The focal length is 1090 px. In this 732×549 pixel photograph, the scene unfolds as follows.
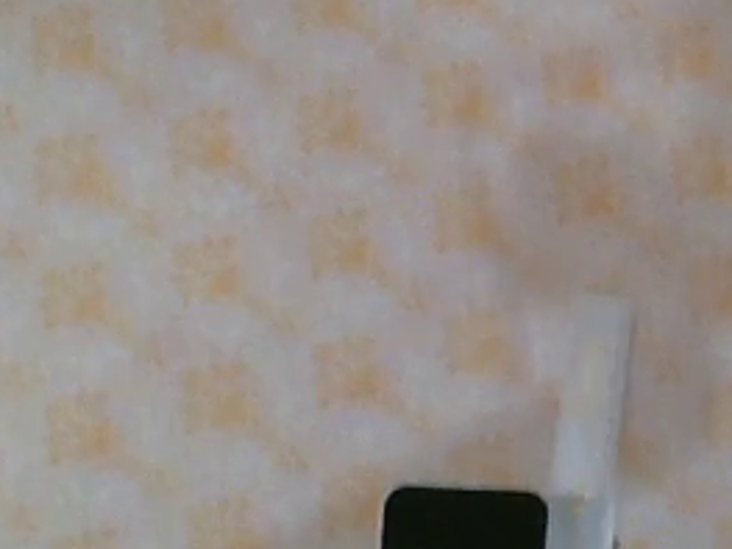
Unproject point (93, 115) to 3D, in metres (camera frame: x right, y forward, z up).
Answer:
(-0.192, 0.824, 0.111)

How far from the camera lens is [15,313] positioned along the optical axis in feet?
2.596

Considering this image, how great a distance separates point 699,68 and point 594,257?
0.176m

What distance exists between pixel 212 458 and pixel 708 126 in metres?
0.445

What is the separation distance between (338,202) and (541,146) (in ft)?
0.517

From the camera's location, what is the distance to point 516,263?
0.800m

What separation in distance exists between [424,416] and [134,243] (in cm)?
23.8

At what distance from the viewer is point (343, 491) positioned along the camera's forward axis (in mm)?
761

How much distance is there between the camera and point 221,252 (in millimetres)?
802

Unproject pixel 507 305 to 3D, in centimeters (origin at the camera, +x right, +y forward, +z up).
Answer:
(10.4, 79.3, -2.3)

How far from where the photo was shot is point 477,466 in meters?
0.765

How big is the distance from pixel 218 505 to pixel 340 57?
339mm

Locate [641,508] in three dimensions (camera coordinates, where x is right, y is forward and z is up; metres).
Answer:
(0.199, 0.758, -0.168)

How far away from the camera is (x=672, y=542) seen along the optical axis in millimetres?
752

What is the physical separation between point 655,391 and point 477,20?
310 mm

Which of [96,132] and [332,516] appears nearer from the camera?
[332,516]

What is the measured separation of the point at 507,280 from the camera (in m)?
0.797

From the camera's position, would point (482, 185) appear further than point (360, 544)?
Yes

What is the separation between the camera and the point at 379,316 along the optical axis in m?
0.791

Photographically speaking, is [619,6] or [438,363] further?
[619,6]

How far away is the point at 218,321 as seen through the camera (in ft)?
2.590
